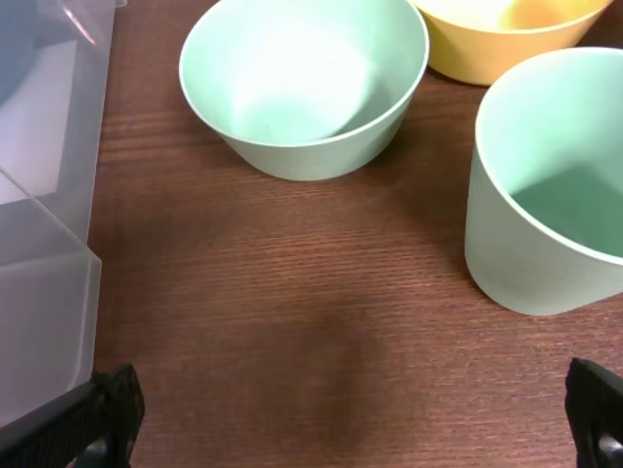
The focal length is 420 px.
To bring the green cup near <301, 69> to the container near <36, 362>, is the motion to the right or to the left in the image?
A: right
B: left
B: left
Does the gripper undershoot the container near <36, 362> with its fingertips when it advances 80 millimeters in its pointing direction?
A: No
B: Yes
A: No
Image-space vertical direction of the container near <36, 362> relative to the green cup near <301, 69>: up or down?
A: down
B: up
A: down
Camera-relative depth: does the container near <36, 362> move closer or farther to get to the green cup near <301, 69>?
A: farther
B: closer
A: farther
